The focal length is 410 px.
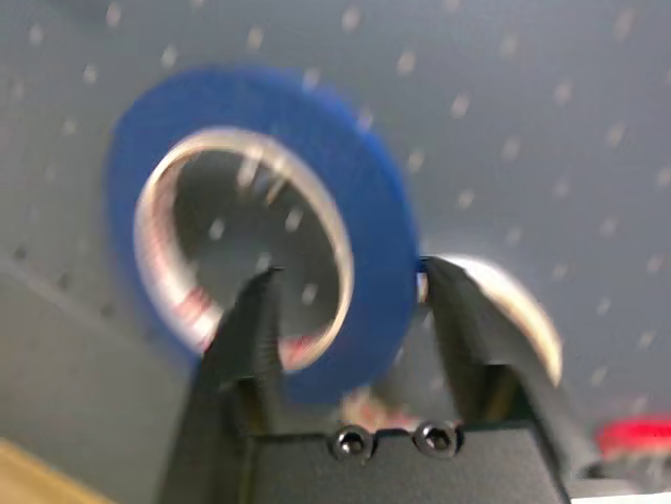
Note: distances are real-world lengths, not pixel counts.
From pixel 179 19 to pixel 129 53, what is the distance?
0.017 m

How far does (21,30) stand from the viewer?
0.118 meters

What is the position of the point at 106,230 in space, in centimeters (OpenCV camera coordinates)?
(-6.6, -0.6, 12.2)

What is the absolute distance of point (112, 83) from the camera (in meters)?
0.117

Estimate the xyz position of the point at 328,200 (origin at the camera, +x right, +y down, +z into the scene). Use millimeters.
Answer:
(0, -13, 107)

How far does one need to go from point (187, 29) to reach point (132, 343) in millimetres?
93

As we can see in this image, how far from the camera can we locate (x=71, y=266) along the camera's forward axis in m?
0.124

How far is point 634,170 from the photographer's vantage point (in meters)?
0.108

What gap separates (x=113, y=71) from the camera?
11.7 cm

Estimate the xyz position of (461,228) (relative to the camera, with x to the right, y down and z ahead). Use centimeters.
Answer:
(3.6, -0.6, 11.2)

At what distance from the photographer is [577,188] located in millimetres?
110

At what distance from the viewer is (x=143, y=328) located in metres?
0.125

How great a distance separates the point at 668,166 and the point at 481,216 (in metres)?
0.050

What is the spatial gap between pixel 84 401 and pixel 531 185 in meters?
0.148

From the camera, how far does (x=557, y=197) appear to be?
11.0 centimetres

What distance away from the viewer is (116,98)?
0.117m

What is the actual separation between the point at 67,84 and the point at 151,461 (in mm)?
116

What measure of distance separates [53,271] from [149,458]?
65mm
